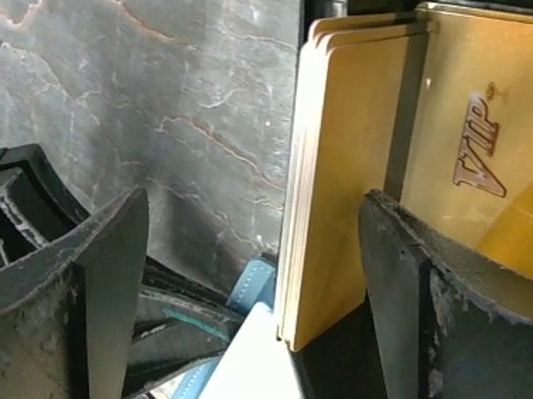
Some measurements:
1. Looking at the gripper, is the gold card at 513,84 off to its left or its right?
Right.
2. How far back from the lens is the gold card at 513,84 in cm?
15.7 centimeters.
